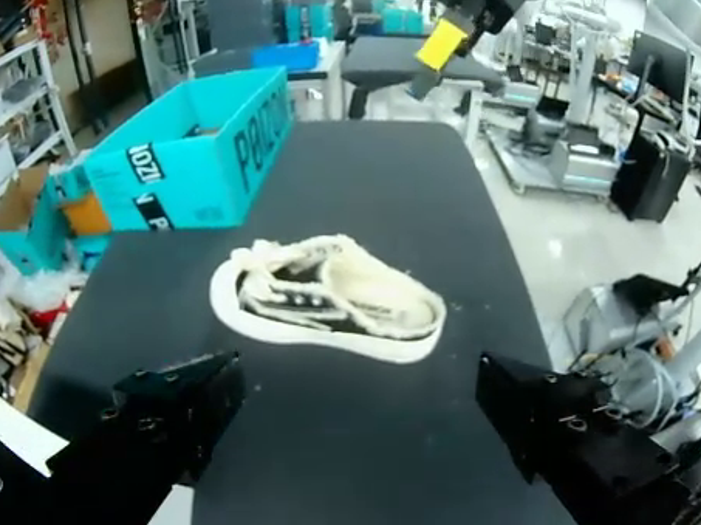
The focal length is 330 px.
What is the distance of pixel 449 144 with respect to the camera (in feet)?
2.177

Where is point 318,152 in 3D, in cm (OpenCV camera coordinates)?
(-6.7, -22.5, 64.4)

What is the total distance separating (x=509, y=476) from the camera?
0.762 ft

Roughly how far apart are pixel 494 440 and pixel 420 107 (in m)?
2.796

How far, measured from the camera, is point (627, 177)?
151.1 centimetres

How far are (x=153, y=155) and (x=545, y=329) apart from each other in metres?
1.250

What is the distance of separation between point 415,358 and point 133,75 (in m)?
3.530

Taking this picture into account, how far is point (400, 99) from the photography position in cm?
267.7

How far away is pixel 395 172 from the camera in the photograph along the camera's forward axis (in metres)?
0.582

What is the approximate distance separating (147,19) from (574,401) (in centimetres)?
390.0

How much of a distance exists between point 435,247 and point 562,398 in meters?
0.390

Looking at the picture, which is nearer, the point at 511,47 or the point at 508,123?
the point at 508,123

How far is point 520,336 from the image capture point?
1.110 ft

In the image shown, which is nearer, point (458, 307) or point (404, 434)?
point (404, 434)

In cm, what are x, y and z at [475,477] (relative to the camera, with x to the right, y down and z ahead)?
(11.3, 20.0, 23.7)

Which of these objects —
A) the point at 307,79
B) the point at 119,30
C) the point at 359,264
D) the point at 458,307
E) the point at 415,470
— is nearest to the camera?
the point at 415,470

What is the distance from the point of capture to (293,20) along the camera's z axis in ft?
5.138

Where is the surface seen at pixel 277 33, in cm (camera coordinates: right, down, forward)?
(-45.8, -139.3, 161.2)

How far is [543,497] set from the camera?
8.24 inches

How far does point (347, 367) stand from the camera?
329 mm

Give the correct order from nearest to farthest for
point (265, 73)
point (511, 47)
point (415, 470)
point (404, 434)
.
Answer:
point (415, 470) < point (404, 434) < point (265, 73) < point (511, 47)

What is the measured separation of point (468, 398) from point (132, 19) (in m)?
3.835

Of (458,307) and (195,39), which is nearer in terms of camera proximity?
(458,307)
